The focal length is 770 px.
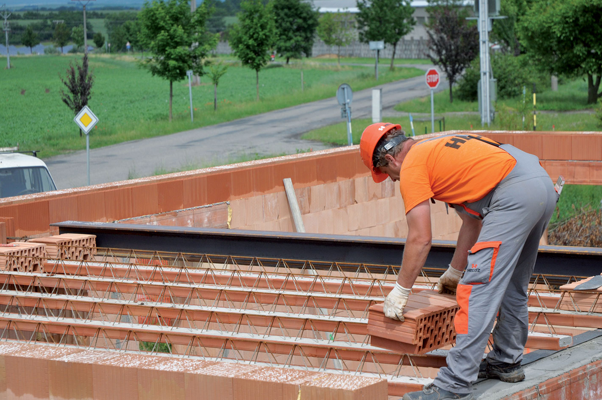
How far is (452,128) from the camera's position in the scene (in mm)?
30740

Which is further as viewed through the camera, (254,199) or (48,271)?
(254,199)

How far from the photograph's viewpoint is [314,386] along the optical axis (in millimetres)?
3706

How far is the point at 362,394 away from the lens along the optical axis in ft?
11.9

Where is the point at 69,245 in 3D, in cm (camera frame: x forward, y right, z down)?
(810, -241, 48)

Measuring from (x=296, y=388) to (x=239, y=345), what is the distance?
5.67 feet

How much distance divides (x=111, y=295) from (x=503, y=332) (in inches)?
156

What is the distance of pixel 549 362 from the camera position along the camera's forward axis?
486 cm

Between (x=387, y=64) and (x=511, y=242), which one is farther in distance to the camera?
(x=387, y=64)

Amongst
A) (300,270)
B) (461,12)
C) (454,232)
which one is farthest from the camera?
(461,12)

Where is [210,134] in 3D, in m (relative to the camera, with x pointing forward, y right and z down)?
(34.38, -4.02, -2.92)

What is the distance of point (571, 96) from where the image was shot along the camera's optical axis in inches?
1891

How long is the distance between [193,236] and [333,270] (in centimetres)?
171

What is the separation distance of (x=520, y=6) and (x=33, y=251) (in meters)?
55.6

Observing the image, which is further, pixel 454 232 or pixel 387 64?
pixel 387 64

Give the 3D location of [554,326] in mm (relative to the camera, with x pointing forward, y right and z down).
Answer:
(5765, 1899, 950)

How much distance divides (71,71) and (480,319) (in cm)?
2971

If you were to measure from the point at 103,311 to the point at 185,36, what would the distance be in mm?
30250

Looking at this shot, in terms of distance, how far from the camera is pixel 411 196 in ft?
14.1

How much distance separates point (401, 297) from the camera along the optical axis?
430cm

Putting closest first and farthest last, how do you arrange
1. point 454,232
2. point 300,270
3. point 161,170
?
point 300,270 < point 454,232 < point 161,170

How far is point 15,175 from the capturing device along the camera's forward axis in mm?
11330

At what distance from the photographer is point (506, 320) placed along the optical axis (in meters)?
4.62
